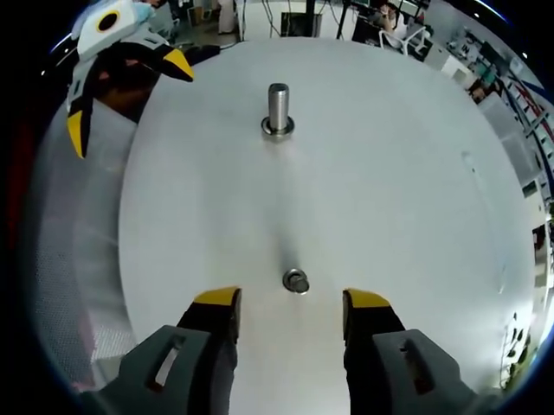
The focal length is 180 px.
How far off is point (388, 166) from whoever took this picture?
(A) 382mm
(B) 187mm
B
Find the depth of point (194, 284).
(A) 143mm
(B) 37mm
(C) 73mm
A
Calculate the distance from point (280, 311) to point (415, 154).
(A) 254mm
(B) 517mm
A
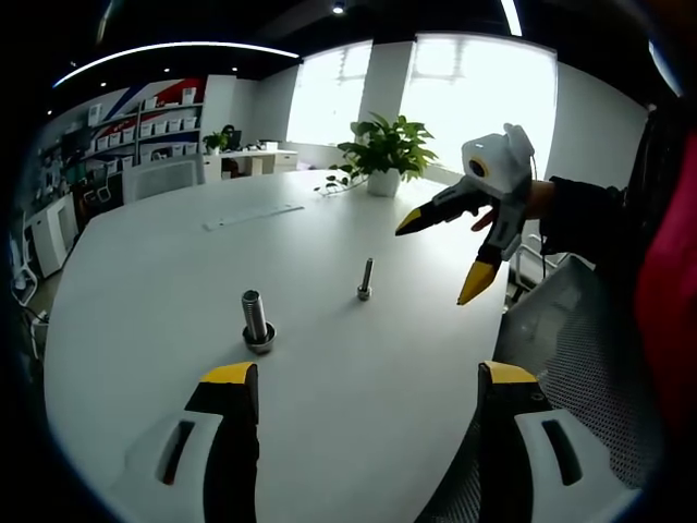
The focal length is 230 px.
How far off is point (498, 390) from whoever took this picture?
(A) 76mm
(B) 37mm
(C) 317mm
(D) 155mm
A
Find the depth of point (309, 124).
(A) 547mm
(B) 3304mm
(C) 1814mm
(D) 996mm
B
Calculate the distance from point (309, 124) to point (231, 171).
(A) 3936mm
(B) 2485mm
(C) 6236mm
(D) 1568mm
D
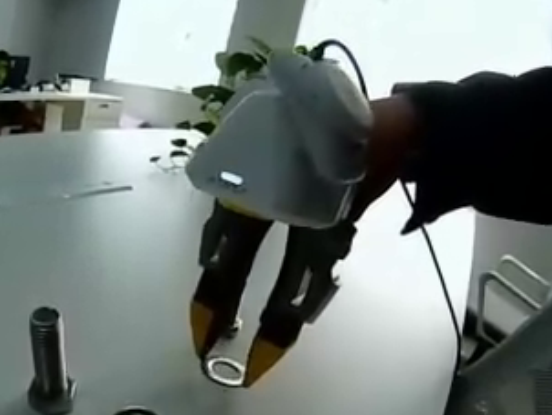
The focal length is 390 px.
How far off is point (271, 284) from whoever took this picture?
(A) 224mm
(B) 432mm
B
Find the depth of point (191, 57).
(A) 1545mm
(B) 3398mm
B
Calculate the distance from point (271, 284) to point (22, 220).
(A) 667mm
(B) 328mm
B
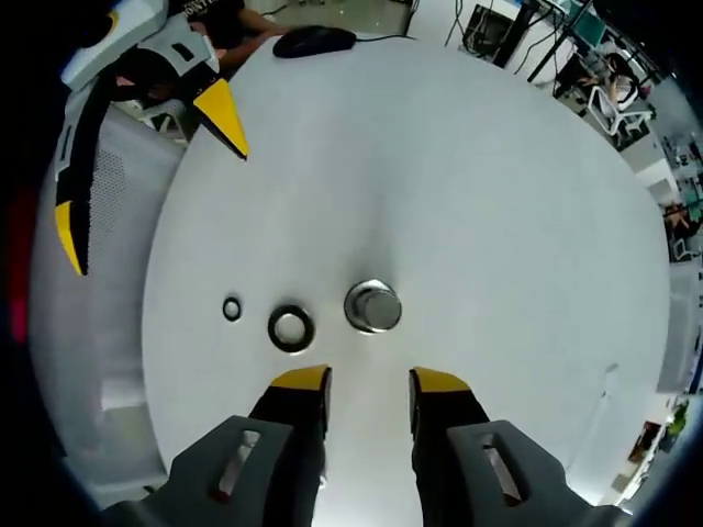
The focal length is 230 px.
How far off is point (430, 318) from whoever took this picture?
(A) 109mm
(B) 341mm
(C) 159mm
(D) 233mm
C
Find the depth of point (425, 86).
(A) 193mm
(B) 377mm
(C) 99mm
A
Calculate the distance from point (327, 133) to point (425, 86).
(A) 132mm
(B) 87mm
A
